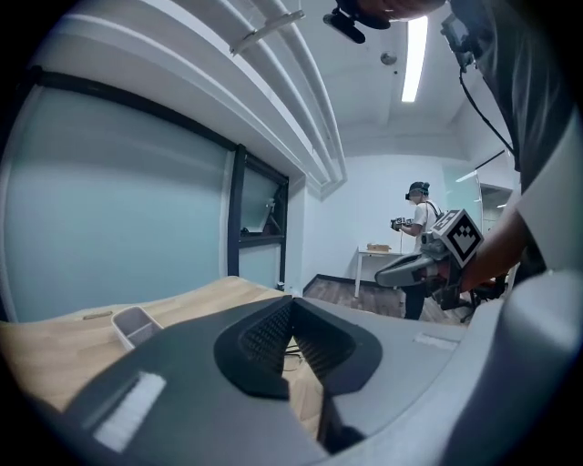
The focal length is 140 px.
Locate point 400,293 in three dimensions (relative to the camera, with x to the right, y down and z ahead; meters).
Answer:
(1.974, 1.132, 1.961)

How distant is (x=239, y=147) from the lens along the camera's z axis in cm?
110.8

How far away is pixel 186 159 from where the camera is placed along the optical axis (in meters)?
0.78

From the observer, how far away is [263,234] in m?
2.07

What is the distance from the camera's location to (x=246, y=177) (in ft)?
4.66

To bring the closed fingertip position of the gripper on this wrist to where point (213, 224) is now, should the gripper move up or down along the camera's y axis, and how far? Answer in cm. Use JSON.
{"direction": "up", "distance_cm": 10.8}

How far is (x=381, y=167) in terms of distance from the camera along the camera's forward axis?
7.529 feet

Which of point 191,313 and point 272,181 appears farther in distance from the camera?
point 272,181

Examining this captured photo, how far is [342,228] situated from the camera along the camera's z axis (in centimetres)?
260.8

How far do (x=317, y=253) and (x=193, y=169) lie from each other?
247.9 cm

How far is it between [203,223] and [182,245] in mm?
234

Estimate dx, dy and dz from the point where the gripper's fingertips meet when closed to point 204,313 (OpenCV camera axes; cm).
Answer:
(-31.3, 24.1, 28.8)

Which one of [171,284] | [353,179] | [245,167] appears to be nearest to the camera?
[171,284]

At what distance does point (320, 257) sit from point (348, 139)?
264.9cm

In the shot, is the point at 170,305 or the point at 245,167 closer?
the point at 170,305

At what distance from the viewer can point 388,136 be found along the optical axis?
2189 millimetres

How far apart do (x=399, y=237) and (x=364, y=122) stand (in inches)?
100.11

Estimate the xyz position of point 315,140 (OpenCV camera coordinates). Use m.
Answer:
(0.279, -1.012, 1.362)

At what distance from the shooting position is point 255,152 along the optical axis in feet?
4.21

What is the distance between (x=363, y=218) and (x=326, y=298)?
1.60m

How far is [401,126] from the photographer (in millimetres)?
2036

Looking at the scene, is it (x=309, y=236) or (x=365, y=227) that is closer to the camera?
(x=309, y=236)

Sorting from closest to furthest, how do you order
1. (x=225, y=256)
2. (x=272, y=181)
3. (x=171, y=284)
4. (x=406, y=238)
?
(x=171, y=284)
(x=225, y=256)
(x=272, y=181)
(x=406, y=238)

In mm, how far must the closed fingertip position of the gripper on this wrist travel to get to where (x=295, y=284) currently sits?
1934

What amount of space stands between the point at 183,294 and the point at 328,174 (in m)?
2.54

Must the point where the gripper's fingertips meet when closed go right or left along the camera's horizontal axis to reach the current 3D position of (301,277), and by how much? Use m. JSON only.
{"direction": "right", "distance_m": 0.152}

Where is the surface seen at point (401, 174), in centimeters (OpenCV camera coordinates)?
(213.8, -109.8, 212.6)
